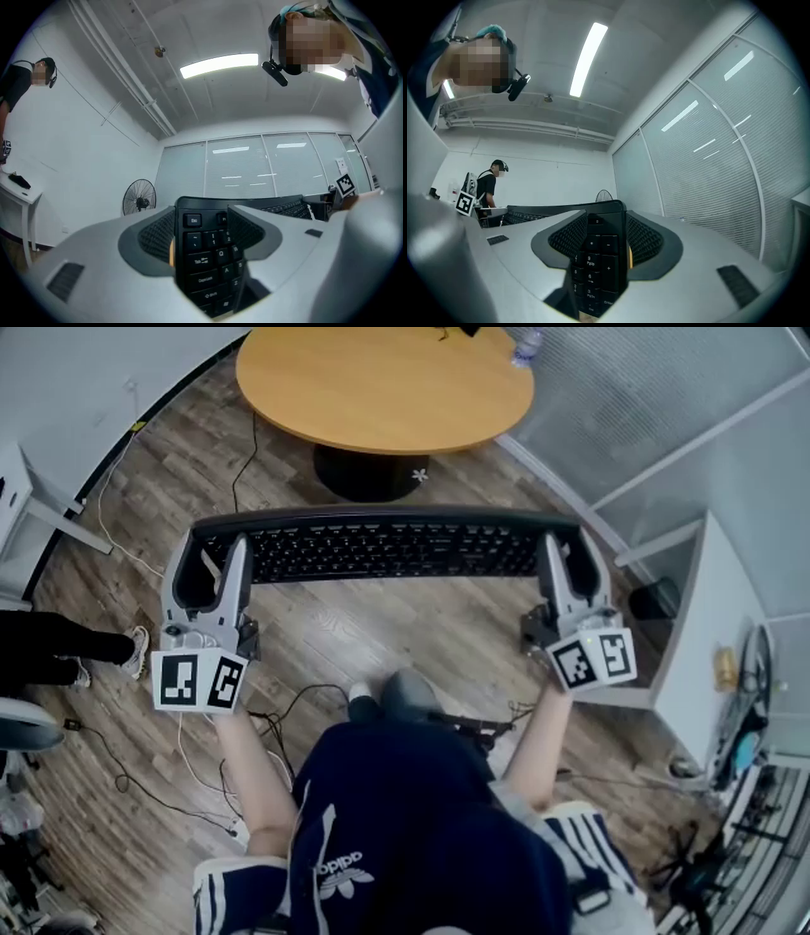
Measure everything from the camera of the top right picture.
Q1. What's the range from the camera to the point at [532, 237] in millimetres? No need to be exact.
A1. About 42 mm

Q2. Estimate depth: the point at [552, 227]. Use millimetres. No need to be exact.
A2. About 60 mm

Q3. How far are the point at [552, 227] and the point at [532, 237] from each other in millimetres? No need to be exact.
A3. About 18 mm

